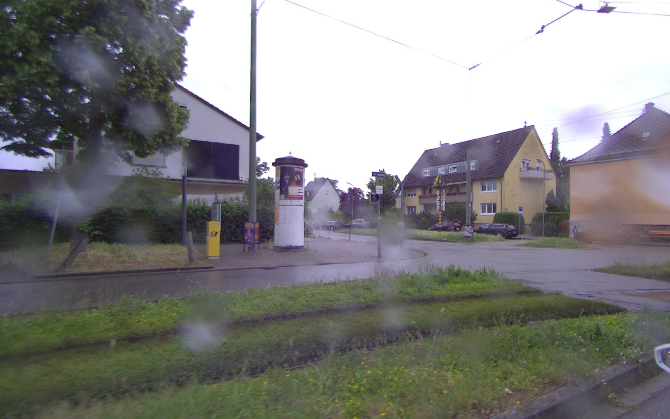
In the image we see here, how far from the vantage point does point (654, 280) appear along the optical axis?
8213 mm

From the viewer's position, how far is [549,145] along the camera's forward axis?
63.8 meters

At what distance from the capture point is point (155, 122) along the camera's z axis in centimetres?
1226

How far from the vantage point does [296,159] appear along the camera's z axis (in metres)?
15.7

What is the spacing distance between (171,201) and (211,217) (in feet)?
11.9

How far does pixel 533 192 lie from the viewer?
1793 inches

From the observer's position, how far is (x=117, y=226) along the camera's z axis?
16.1 metres

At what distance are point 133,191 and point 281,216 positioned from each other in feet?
26.9

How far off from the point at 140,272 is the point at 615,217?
35.3m

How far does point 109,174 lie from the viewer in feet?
62.8

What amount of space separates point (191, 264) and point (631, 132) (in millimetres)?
36514

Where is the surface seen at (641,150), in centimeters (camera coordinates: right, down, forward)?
(2476, -455, 2774)

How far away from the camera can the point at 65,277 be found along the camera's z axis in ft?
28.7

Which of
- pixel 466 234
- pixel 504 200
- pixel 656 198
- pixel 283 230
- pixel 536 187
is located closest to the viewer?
pixel 283 230

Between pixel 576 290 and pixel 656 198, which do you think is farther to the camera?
pixel 656 198

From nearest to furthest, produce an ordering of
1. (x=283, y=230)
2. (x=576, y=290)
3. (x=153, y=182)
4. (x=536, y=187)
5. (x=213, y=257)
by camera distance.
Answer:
(x=576, y=290)
(x=213, y=257)
(x=283, y=230)
(x=153, y=182)
(x=536, y=187)

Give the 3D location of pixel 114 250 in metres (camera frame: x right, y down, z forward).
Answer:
(-8.05, 1.42, 12.61)

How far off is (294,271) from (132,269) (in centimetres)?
706

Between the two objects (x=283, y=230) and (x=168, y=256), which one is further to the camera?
(x=283, y=230)

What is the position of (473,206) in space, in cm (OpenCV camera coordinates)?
(1835, -34, 4564)

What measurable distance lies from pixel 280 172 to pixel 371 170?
408cm

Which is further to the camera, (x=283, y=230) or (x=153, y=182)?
(x=153, y=182)

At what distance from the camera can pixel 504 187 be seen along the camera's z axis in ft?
139
